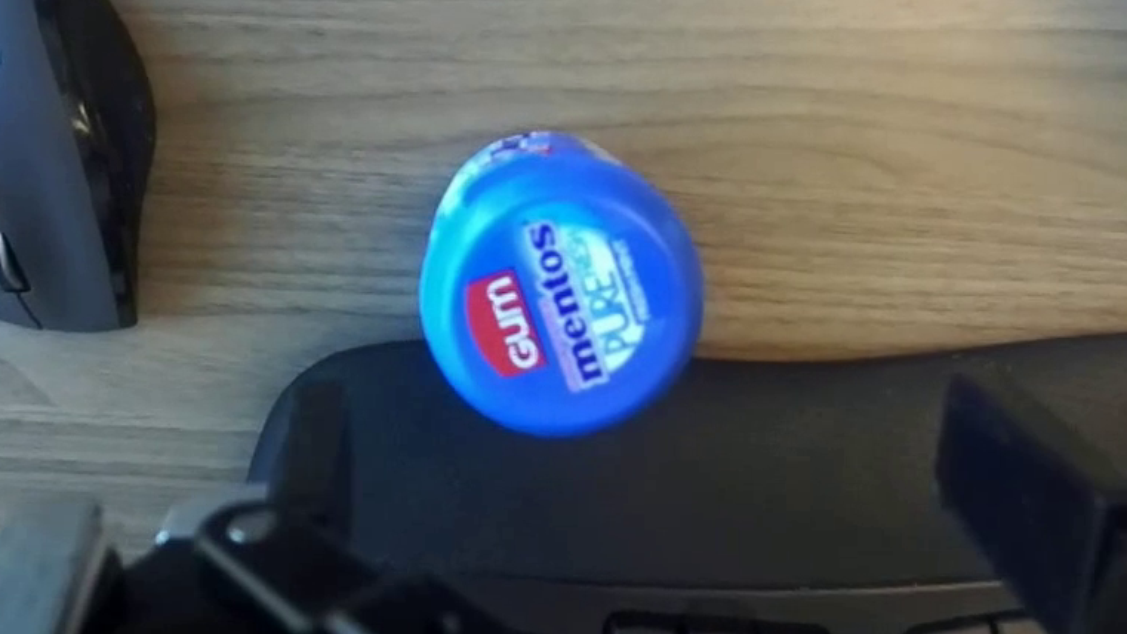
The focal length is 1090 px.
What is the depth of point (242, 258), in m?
0.311
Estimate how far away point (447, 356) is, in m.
0.210
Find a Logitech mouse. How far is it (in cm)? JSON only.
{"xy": [17, 126], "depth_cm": 26.9}
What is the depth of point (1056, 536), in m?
0.132
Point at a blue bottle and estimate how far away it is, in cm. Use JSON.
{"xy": [563, 282], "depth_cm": 20.1}
